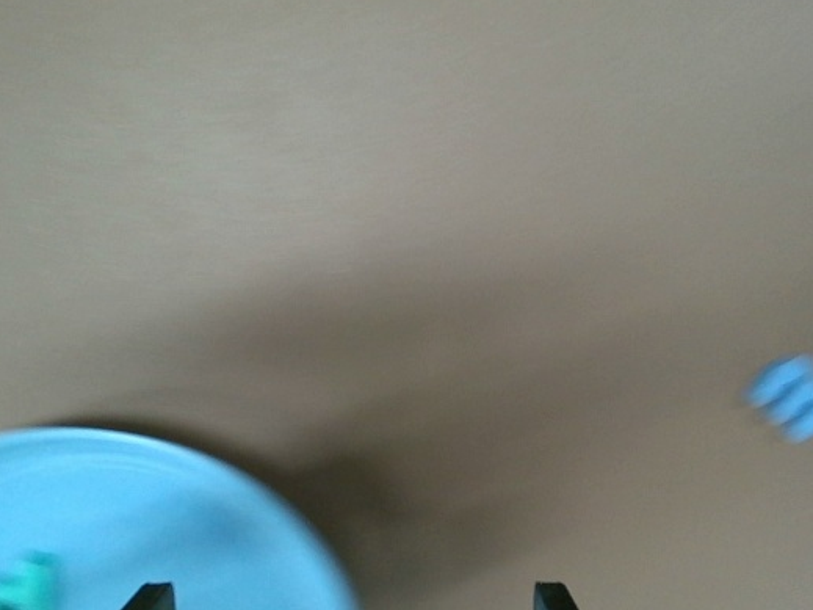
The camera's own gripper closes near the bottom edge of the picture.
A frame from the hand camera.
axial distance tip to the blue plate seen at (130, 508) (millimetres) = 60
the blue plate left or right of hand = left
